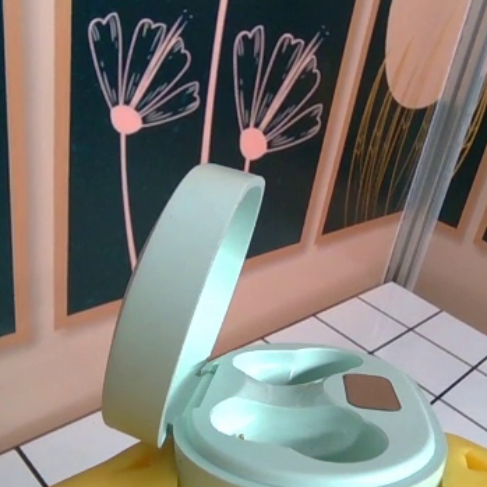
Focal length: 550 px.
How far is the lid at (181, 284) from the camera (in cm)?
8.6
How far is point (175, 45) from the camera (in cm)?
42.3
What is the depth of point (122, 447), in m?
0.494
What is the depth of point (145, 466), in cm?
7.9
